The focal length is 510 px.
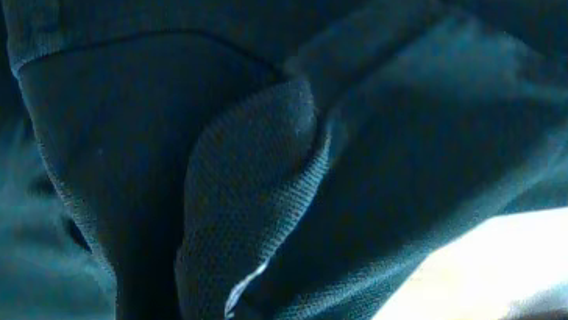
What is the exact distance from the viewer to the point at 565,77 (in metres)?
0.28

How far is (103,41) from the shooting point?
156mm

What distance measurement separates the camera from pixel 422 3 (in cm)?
23.1

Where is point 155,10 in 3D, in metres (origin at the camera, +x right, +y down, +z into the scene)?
(-0.043, -0.050, 0.162)

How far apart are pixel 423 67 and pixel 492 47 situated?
39mm

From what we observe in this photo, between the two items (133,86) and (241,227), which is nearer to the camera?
(241,227)

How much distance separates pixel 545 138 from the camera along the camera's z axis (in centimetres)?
27.8

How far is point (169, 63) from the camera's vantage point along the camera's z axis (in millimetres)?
162

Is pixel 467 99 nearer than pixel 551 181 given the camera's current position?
Yes

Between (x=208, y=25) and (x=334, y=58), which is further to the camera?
(x=334, y=58)

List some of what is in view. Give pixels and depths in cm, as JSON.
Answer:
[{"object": "dark fabric", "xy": [214, 169], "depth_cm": 11.9}]

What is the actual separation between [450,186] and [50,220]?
18.4 cm

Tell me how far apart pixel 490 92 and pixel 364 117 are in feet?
0.24

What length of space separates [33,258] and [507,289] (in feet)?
1.38

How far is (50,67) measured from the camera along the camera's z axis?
0.499 ft

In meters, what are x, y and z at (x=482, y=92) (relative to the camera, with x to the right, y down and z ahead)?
(0.092, -0.032, 0.255)

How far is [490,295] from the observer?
49.3 cm

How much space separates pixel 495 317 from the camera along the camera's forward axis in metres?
0.54
